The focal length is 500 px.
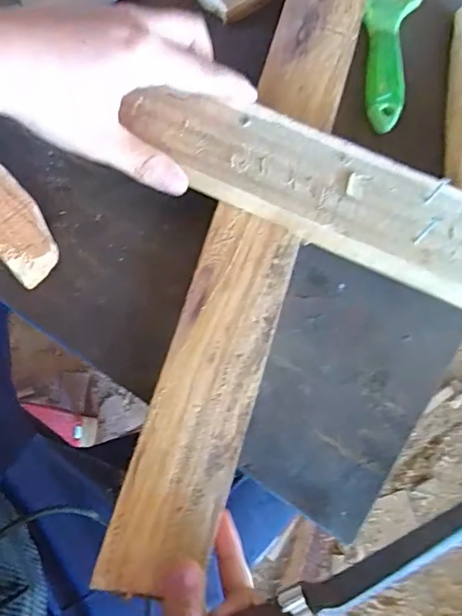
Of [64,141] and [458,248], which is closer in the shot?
[64,141]

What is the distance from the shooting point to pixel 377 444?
33.6 cm

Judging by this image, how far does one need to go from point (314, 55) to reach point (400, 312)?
0.20 metres

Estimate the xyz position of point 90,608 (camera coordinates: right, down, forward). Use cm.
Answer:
(-12.0, 25.6, 39.2)

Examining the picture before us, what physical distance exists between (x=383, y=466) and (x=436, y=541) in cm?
9.5

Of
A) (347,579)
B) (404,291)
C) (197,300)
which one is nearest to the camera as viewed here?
(347,579)

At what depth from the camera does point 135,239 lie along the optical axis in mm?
354

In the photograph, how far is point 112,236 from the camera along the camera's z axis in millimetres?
351

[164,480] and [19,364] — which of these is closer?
[164,480]

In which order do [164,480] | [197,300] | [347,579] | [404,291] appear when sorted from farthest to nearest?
[404,291] > [197,300] > [164,480] > [347,579]

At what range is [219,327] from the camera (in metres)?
0.32

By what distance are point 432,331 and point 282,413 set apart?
119mm

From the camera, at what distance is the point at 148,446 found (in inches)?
11.15

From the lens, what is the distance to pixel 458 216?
13.78 inches

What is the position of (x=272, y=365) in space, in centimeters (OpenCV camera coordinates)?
(2.4, 4.0, 34.3)

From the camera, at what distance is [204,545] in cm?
27.2

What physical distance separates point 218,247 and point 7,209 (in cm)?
14.6

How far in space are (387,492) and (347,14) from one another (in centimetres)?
92.4

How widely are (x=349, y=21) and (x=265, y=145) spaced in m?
0.14

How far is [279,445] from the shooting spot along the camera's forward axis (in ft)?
1.07

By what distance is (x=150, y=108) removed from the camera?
0.33 metres

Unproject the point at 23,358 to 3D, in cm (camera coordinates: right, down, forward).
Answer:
(-44.1, 10.9, 97.9)
